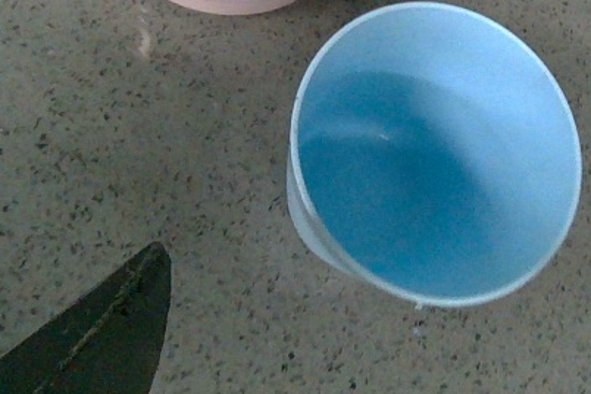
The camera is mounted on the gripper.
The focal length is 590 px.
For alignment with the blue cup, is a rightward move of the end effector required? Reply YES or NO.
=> YES
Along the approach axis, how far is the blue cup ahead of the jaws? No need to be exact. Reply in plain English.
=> Looking down the gripper's axis, the fingertips are behind the blue cup by 104mm.
